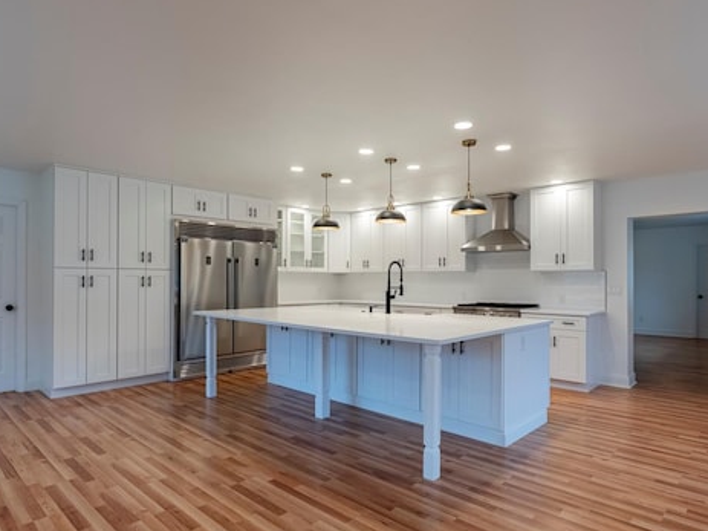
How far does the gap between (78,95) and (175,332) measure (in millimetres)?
3215

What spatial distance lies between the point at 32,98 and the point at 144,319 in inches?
114

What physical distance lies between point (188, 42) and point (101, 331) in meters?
3.78

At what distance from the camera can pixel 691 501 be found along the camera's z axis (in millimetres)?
2429

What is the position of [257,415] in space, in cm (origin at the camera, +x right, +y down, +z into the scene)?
(-85, 134, 410)

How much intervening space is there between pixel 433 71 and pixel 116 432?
3.49 m

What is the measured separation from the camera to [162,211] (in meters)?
5.55

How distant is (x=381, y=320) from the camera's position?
3792 millimetres

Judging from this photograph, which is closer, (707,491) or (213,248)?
(707,491)

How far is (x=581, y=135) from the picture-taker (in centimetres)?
358

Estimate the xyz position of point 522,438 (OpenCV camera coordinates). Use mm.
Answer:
(1278, 1314, 3421)

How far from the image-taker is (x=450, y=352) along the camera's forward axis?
352 centimetres

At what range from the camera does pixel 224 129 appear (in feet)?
11.7

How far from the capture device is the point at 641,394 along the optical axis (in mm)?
4819

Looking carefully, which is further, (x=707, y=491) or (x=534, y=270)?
(x=534, y=270)

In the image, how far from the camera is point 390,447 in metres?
3.28

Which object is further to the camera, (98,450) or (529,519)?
(98,450)

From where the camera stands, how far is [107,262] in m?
5.13

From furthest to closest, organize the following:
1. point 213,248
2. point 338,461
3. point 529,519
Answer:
1. point 213,248
2. point 338,461
3. point 529,519

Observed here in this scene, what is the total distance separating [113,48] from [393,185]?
3.55m

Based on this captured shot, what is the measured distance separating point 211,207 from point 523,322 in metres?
4.14

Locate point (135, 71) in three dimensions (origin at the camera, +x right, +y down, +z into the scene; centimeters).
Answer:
(-119, -106, 262)

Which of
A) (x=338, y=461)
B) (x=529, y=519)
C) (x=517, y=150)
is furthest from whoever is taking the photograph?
(x=517, y=150)
